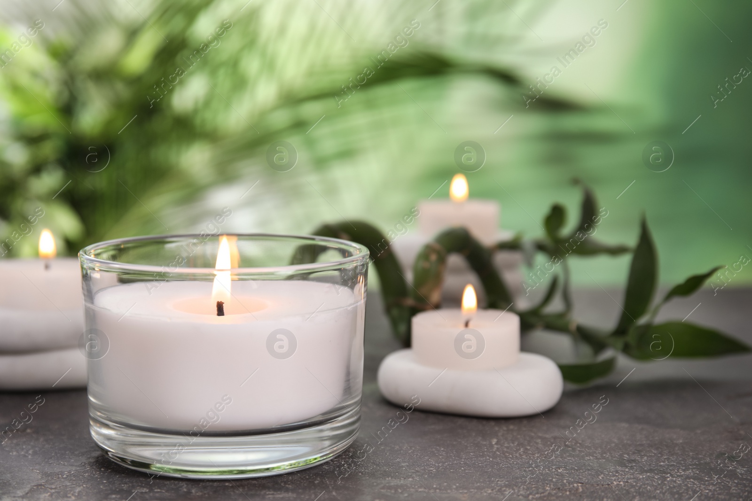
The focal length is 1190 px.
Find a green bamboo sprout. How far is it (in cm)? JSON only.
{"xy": [537, 316], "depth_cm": 51.3}
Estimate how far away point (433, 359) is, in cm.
44.8
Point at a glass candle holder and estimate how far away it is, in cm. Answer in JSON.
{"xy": [223, 351], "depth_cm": 37.1}
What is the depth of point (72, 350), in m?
0.46
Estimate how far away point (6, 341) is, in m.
0.45
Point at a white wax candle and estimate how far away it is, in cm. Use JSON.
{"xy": [225, 352], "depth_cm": 37.1}
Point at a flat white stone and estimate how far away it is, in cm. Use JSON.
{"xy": [472, 386], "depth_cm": 43.7}
